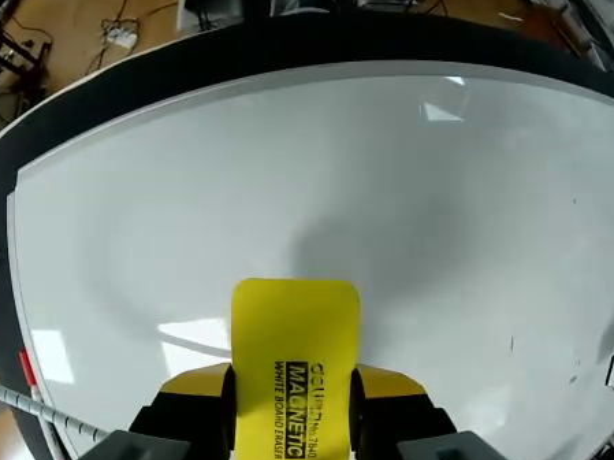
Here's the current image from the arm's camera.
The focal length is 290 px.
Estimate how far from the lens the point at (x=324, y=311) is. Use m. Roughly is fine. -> Approximately 0.10 m.
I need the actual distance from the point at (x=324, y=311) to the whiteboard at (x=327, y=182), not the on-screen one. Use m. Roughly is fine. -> Approximately 0.11 m.
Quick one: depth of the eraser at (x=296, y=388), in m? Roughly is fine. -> Approximately 0.09 m.
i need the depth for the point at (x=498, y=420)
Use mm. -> Approximately 176 mm.
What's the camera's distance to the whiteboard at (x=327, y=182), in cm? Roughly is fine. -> Approximately 19 cm.
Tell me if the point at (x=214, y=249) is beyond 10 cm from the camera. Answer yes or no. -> Yes.
